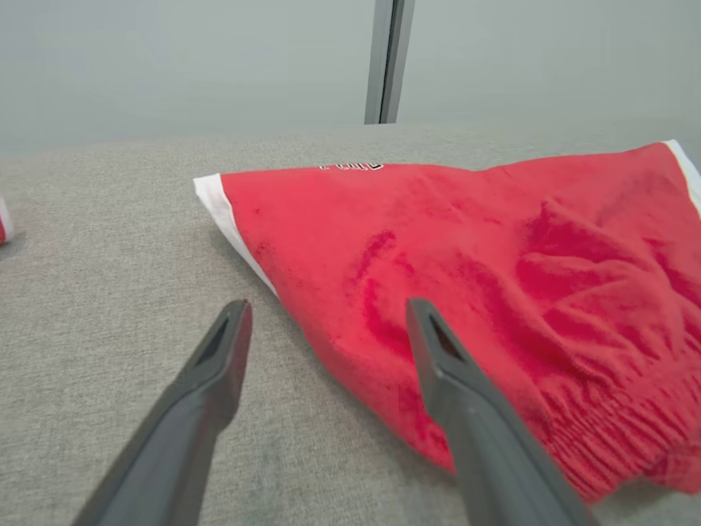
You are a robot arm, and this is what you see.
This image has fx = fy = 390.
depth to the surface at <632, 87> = 81.9 centimeters
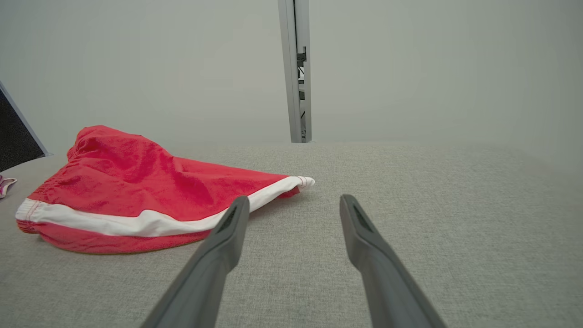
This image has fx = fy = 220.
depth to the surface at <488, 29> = 49.6 centimeters
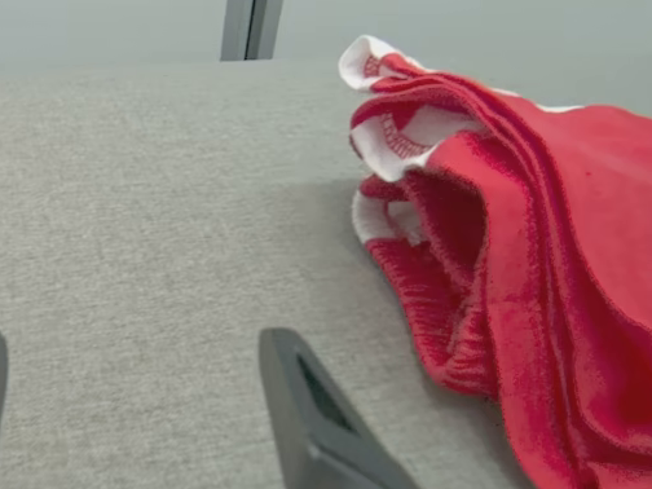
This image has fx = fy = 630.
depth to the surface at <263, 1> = 71.6 centimeters
